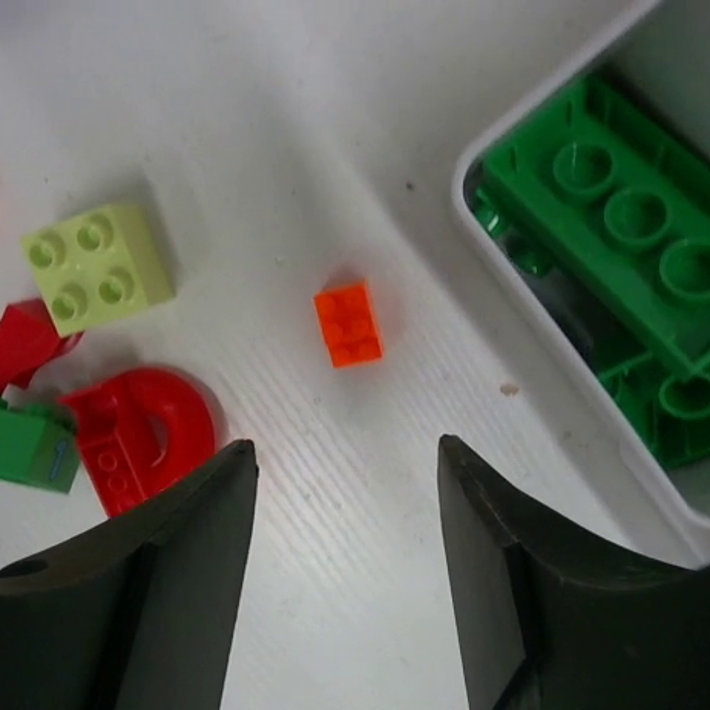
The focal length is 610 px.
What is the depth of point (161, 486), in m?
0.195
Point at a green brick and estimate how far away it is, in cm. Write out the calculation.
Location: (97, 267)
Edges: (40, 290), (154, 245)
Size in the image = √((154 − 40)² + (290 − 245)²) = 123 px
Real size ≈ 3.6 cm
Distance from the camera = focal length × real size / size in the image = 610 × 3.6 / 123 = 17.9 cm
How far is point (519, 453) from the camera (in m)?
0.199
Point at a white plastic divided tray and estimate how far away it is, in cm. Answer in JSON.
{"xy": [704, 60], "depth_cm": 9.9}
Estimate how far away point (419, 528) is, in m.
0.209
